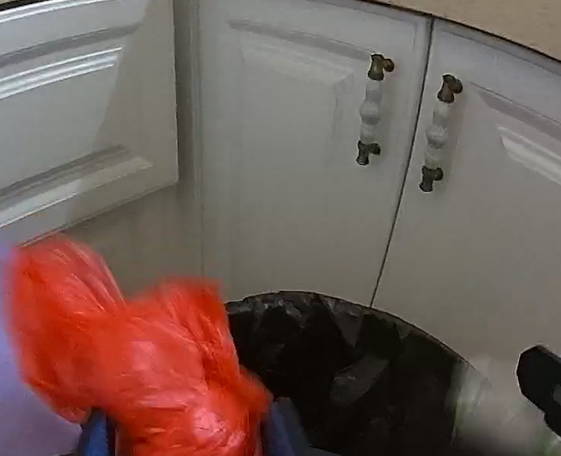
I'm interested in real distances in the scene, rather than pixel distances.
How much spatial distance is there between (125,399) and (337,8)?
17.73 inches

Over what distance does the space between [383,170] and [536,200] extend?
0.553 ft

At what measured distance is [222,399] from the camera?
0.358ft

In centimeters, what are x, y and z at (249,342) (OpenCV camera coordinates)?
(-2.1, 7.9, 31.9)

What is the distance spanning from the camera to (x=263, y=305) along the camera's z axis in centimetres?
31.7

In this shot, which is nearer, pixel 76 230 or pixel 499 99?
pixel 499 99

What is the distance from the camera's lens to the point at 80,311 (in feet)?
0.378

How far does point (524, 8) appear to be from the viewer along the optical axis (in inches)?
11.90

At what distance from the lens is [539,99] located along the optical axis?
348 millimetres

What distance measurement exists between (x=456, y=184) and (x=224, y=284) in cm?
46.2

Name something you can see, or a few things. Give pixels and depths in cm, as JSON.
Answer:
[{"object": "red bag", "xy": [151, 370], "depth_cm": 10.7}]

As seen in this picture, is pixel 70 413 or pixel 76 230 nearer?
pixel 70 413

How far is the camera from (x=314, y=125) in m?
0.537

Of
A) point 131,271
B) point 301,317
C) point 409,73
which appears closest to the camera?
point 301,317

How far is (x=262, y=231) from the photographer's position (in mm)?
670

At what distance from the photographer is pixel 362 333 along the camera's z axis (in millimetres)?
320

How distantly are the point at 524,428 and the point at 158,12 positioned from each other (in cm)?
58.8

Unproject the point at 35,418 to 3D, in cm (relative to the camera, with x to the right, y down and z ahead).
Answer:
(-8.8, 6.9, 14.4)
